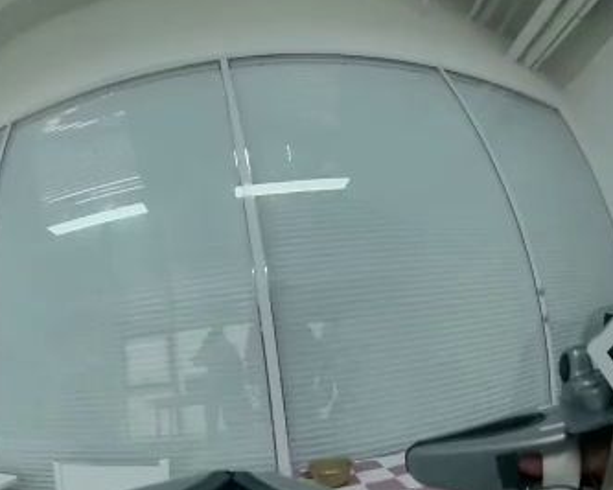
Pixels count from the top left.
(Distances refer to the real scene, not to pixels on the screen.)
- For the log: distance between the point at 352,118 and the point at 192,450? No need to be exact.
- 124 cm
- What's the 3D distance the point at 440,135 to the point at 181,303? No need to be exact.
- 117 cm
- I'm trying to tell which is farther from the camera, the point at 192,450 or the point at 273,223.
- the point at 273,223
- Find the distance between the point at 440,135 and the camera. No need to be exact.
- 117 cm
- Find the depth of the point at 216,196. No need to be exact.
- 85 cm
- What is the direct line distance between the point at 367,198 and the point at 273,223? No need to be exact.
- 32 cm
